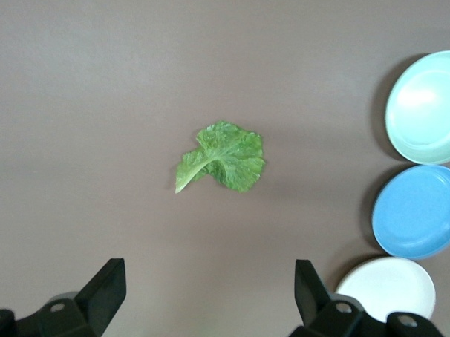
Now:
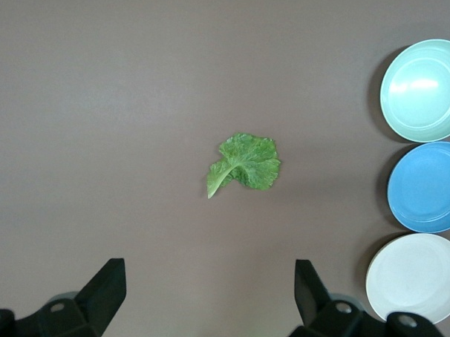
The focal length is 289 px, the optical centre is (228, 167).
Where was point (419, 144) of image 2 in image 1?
[415, 164]
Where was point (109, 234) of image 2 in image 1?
[49, 218]
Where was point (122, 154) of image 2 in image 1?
[76, 124]
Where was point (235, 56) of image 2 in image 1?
[233, 28]
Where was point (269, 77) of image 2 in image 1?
[268, 61]
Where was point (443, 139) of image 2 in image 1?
[441, 164]
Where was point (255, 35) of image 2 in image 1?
[260, 6]
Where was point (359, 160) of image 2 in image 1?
[350, 172]
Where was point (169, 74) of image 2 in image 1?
[148, 35]
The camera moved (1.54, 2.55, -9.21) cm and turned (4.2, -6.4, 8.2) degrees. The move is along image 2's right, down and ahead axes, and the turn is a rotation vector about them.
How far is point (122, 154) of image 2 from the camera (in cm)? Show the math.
Same point in image 1: (76, 124)
Lens distortion: small
With the camera's turn undone = (76, 124) rotated by (-4.2, 6.4, -8.2) degrees = (113, 166)
Shift in y = 166 - 154 = 12 px
Pixels from centre = 166 - 167 = -1 px
Depth = (focal length · move down - pixels from centre · move ahead) / shift = (289 · 2.55 - (-1) · (-9.21)) / 12 = (736.95 - 9.21) / 12 = 727.74 / 12 = 60.6 cm
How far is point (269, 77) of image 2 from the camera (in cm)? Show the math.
Same point in image 1: (268, 61)
Lens distortion: small
With the camera's turn undone = (268, 61) rotated by (-4.2, 6.4, -8.2) degrees = (286, 76)
Shift in x = 286 - 269 = 17 px
Pixels from centre = 286 - 228 = 58 px
Depth = (focal length · move right - pixels from centre · move ahead) / shift = (289 · 1.54 - 58 · (-9.21)) / 17 = (445.06 - (-534.18)) / 17 = 979.24 / 17 = 57.6 cm
